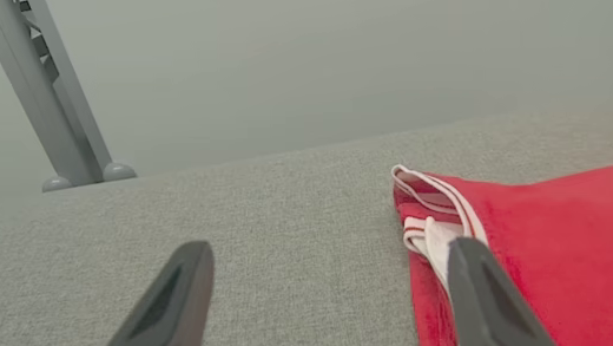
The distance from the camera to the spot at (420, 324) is 24.8 cm.
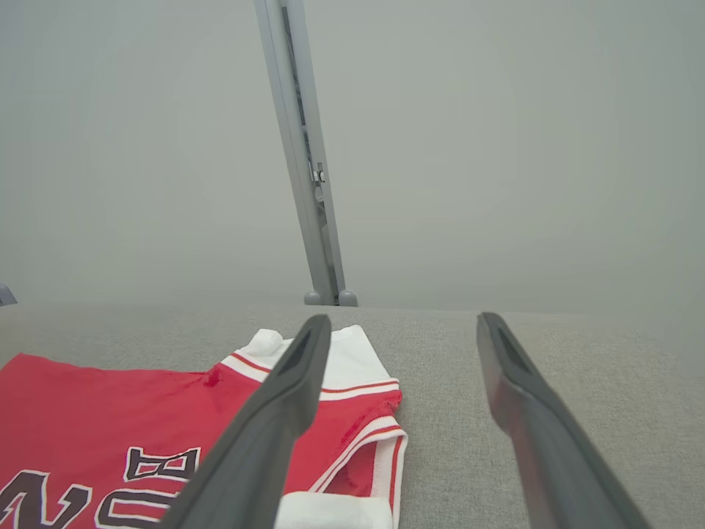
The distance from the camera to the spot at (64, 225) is 93.8 cm.
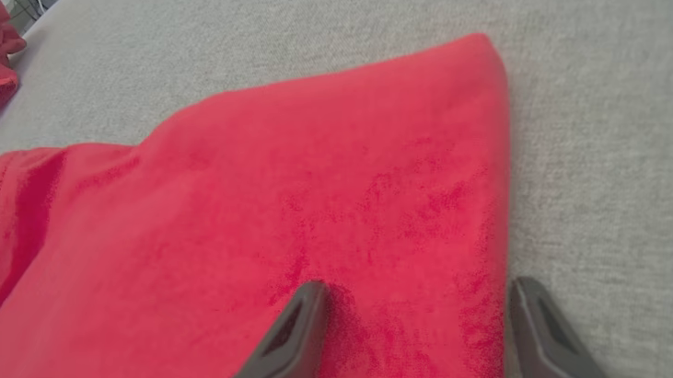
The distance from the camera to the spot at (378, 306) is 9.4 cm.
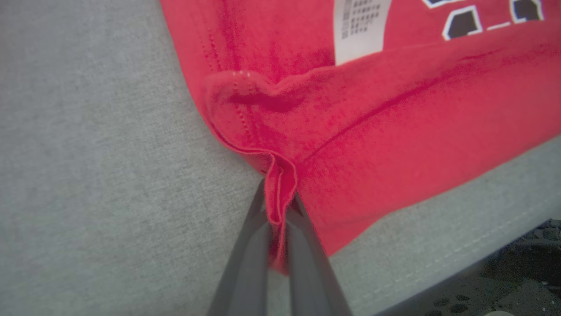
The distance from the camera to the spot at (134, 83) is 10.3 cm.
